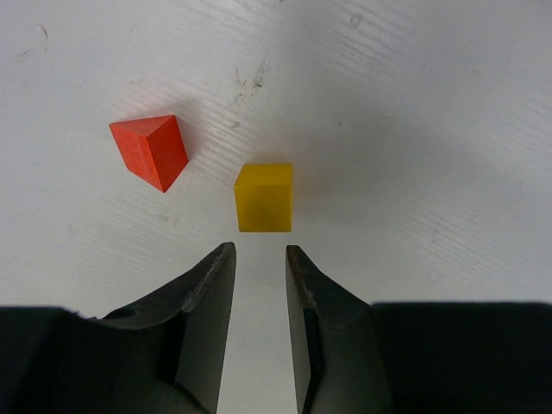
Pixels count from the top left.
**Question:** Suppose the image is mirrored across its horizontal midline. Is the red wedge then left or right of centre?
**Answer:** left

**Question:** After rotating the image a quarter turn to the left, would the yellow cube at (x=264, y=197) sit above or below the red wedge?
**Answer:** above

